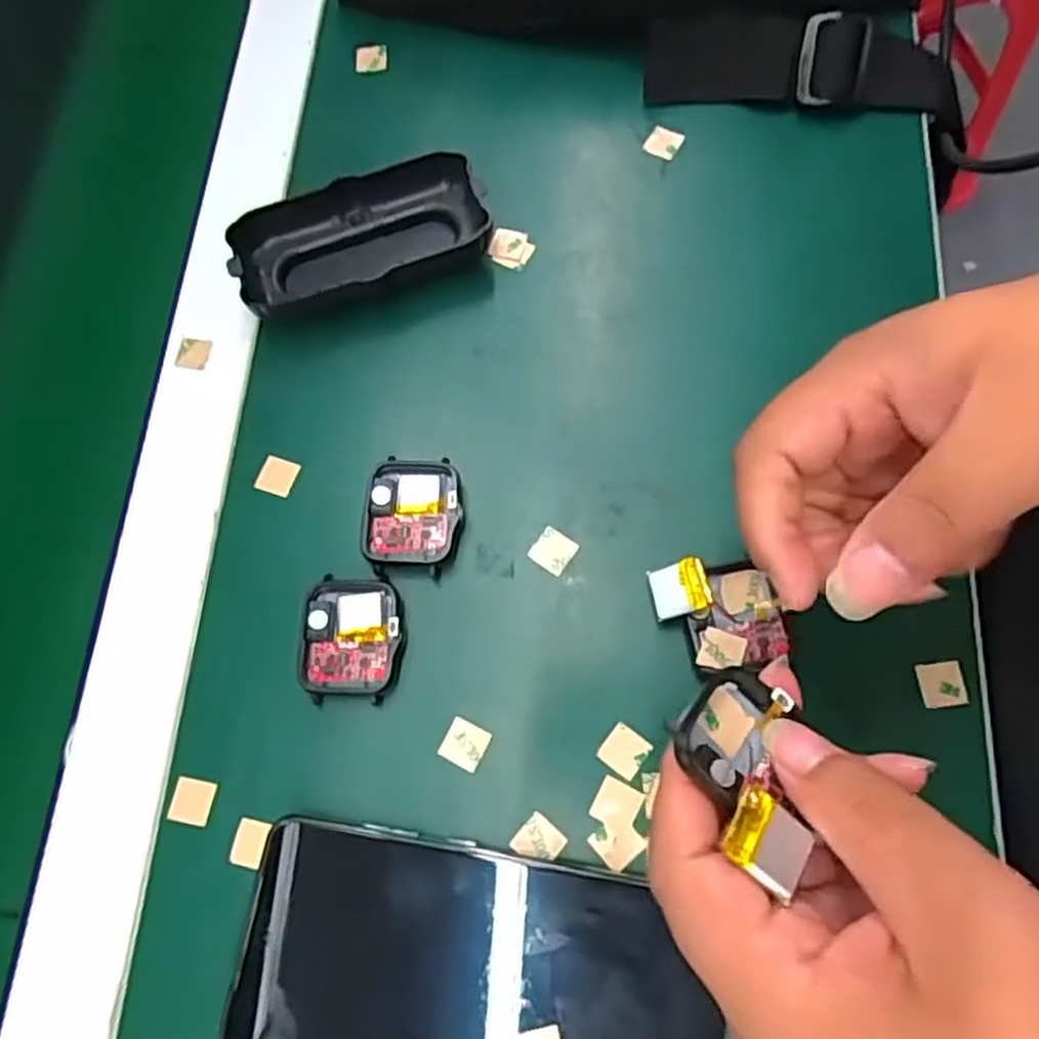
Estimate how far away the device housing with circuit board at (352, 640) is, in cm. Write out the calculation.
Endpoints: (374, 579), (374, 704)
Real size ~ 4.8 cm
Size in the image = 704 - 579 = 125 px
Focal length ~ 790 px
Distance = focal length * real size / size in the image = 790 * 4.8 / 125 = 30.3 cm
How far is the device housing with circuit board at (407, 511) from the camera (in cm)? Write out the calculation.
Endpoints: (436, 462), (436, 578)
Real size ~ 4.7 cm
Size in the image = 578 - 462 = 116 px
Distance = focal length * real size / size in the image = 790 * 4.7 / 116 = 32.0 cm
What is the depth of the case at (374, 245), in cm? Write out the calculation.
Endpoints: (228, 273), (479, 198)
Real size ~ 11.6 cm
Size in the image = sqrt((479 - 228)**2 + (273 - 198)**2) = 262 px
Distance = focal length * real size / size in the image = 790 * 11.6 / 262 = 35.0 cm
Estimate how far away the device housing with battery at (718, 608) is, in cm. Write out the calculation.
Endpoints: (655, 614), (782, 614)
Real size ~ 4.7 cm
Size in the image = 782 - 655 = 127 px
Distance = focal length * real size / size in the image = 790 * 4.7 / 127 = 29.2 cm
